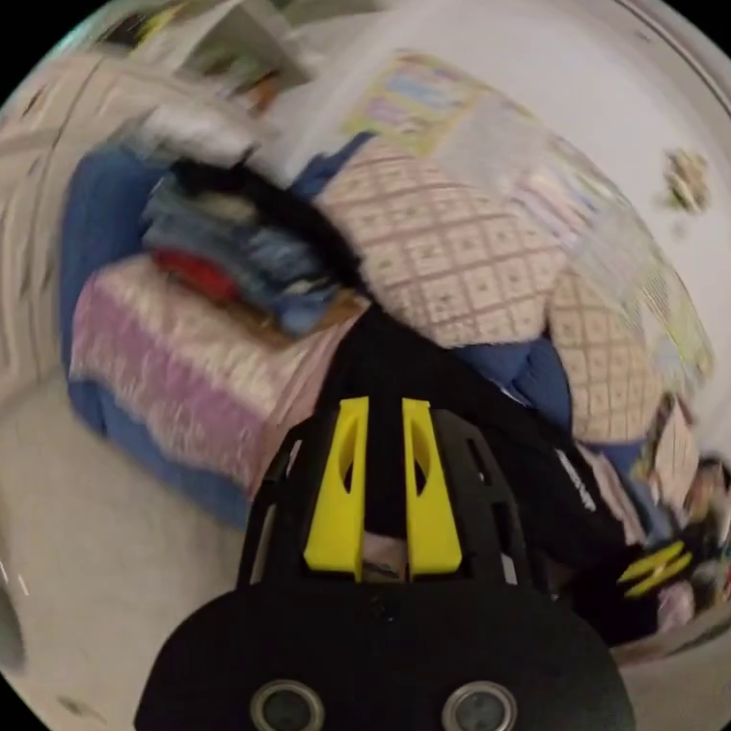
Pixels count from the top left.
<question>Estimate the distance between the camera and the spot at [563, 473]. I need it in cm. Reply in plain English.</question>
<answer>Somewhere near 77.4 centimeters.</answer>
<question>In this image, which is closer: the spot at [536, 238] or the spot at [583, 246]? Reply in plain English.</question>
<answer>The spot at [536, 238].</answer>
<question>What distance is there between the spot at [536, 238] and the spot at [562, 246]? I need it in cm. Reply in plain English.</question>
<answer>61.3 centimeters or so.</answer>
<question>how far is the spot at [583, 246] from the spot at [409, 238] in real life
I need it in cm. Reply in plain English.</question>
<answer>Looks like 142.1 centimeters.</answer>
<question>Under 80 centimeters from the camera, the spot at [409, 238]?</question>
<answer>no</answer>
<question>Guess how far the spot at [562, 246] is from the lens. I need it in cm. Reply in plain English.</question>
<answer>150.4 centimeters, roughly.</answer>
